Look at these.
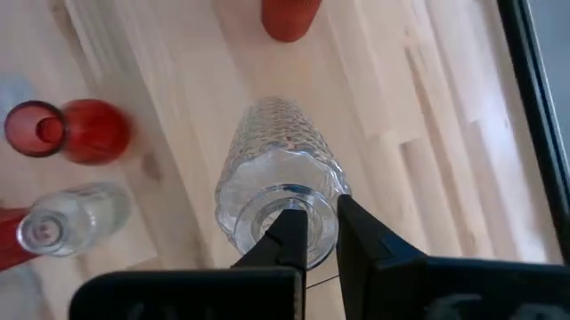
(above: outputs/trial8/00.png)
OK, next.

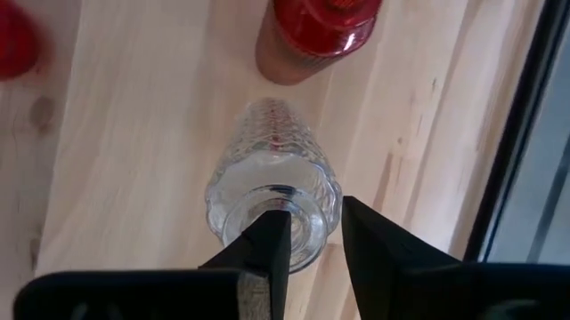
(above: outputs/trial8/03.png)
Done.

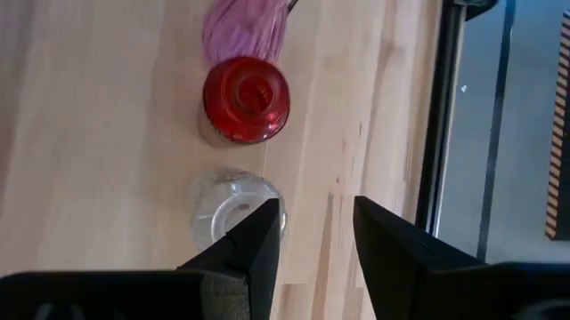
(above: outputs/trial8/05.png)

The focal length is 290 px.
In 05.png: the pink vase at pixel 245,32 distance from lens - 220 millimetres
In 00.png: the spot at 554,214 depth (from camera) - 395 millimetres
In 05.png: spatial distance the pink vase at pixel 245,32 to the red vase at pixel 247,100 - 103 millimetres
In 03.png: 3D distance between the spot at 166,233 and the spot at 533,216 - 430 millimetres
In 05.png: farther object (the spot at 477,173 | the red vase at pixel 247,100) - the spot at 477,173
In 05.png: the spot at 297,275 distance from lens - 343 millimetres
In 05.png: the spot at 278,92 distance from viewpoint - 149 millimetres
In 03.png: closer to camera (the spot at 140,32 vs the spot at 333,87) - the spot at 140,32
